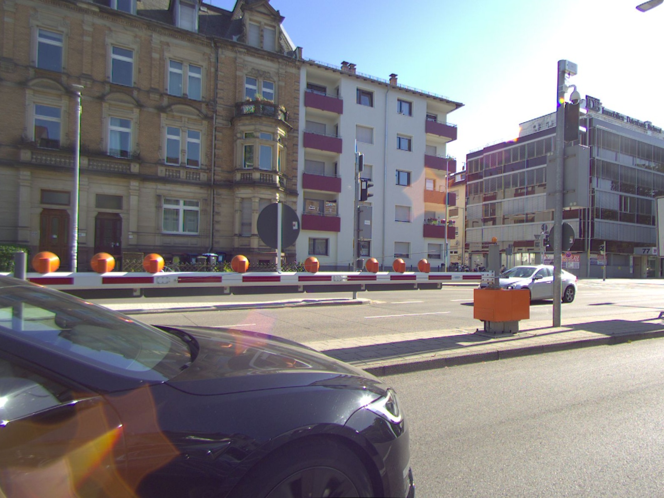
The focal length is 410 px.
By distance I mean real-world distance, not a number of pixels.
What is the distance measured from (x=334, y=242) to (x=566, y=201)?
72.6 feet

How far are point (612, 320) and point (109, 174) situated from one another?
2451cm

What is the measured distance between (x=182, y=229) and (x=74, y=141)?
22.7 feet

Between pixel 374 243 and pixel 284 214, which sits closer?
pixel 284 214

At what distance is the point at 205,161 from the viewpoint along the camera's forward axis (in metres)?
26.0

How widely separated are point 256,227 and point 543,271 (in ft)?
54.0

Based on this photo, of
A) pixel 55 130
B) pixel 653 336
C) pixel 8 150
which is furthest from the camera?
pixel 55 130

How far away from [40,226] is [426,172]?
27.0 m

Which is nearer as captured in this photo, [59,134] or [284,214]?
[59,134]

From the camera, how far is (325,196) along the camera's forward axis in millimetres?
30723

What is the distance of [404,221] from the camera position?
32.2m

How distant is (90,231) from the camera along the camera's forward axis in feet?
76.6

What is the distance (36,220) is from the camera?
22.4 meters

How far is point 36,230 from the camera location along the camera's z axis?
2238 centimetres

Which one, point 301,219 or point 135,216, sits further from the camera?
point 301,219

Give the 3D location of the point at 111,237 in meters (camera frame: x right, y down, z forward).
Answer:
(-12.39, -0.62, 24.02)

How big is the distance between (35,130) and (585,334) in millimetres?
26569

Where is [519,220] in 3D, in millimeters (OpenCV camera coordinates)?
(23551, -3454, 49689)

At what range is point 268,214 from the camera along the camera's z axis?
1017 inches

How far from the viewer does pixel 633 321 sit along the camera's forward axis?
26.9 feet

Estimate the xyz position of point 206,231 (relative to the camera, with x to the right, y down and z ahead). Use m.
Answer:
(-7.71, -1.01, 25.87)

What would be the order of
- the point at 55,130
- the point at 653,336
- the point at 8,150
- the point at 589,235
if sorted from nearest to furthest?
the point at 653,336, the point at 8,150, the point at 55,130, the point at 589,235

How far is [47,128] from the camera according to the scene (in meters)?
26.2
